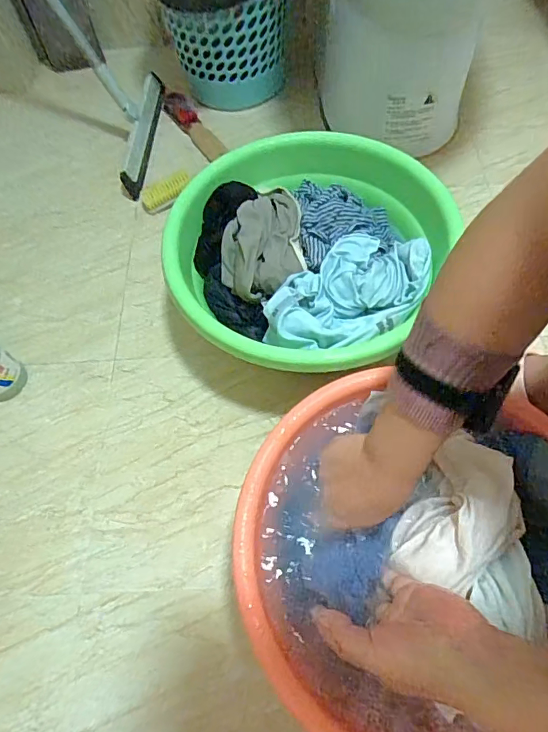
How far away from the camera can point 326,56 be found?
0.84 metres

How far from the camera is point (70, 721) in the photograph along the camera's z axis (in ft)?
1.50

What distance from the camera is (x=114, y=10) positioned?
914mm

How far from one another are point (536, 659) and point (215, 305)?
471mm

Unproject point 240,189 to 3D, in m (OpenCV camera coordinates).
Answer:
(-0.047, -0.245, 0.638)

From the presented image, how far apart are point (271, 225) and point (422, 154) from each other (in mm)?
376

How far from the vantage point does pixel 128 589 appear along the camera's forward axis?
51.3 cm

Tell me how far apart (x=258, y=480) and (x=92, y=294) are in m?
0.42

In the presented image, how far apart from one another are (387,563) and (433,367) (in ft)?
0.66

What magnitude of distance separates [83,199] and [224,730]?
0.78 m

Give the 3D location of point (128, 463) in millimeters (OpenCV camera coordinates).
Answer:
(-184, 123, 579)

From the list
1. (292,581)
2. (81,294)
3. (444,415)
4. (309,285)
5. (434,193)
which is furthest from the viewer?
(81,294)

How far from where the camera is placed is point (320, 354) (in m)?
0.50

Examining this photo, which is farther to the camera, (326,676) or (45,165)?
(45,165)

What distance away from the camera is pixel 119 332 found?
0.67 metres

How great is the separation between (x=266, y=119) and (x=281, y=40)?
0.402 ft

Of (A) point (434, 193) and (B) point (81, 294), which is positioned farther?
(B) point (81, 294)

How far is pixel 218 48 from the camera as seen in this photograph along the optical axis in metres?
0.77

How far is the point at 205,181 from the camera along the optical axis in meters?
0.62

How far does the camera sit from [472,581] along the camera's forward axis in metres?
0.39

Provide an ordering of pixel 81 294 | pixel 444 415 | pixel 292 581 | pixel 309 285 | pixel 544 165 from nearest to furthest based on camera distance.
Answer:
pixel 544 165 → pixel 444 415 → pixel 292 581 → pixel 309 285 → pixel 81 294

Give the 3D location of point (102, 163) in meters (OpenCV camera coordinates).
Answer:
(-0.307, -0.362, 0.822)

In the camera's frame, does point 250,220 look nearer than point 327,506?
No
